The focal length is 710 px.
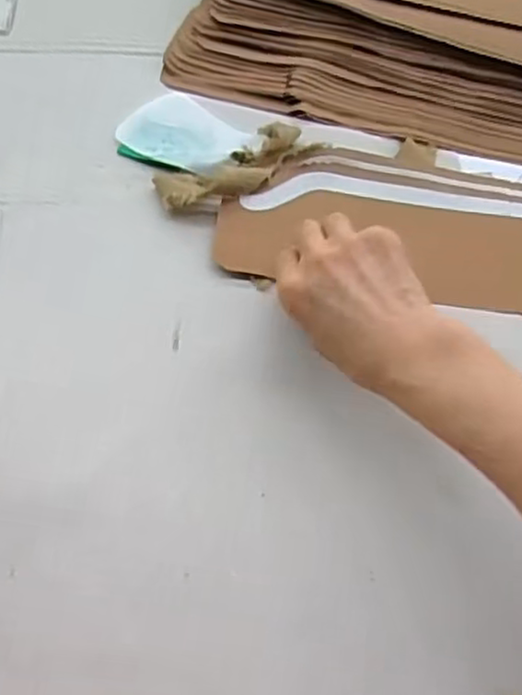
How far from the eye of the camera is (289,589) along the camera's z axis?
14.13 inches

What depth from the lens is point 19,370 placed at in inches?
16.76

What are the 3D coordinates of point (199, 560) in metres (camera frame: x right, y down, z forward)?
(-0.031, 0.109, 0.366)

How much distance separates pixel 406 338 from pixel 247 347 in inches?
4.55

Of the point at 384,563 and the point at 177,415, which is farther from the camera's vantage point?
the point at 177,415

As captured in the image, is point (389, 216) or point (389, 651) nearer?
point (389, 651)

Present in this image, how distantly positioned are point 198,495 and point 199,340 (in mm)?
101

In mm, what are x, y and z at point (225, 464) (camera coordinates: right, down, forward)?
(-20, 65, 396)

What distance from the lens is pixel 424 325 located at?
1.187ft

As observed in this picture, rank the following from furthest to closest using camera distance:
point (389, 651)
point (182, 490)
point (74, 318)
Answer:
point (74, 318)
point (182, 490)
point (389, 651)

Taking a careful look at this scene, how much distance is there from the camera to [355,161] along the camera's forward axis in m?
0.52

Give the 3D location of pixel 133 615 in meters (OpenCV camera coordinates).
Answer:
(-0.062, 0.131, 0.349)

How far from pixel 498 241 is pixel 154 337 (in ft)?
0.84

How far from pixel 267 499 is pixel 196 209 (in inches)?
8.41

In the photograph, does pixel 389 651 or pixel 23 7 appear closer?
pixel 389 651

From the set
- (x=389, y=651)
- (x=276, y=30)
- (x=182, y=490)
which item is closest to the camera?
(x=389, y=651)

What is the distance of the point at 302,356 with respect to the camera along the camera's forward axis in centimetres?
44.2

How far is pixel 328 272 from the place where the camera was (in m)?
0.38

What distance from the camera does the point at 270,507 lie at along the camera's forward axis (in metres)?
0.38

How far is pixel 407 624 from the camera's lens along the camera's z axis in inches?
13.79

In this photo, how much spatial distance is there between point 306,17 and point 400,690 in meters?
0.51

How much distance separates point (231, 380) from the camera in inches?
16.79

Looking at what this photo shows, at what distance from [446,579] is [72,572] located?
190 millimetres
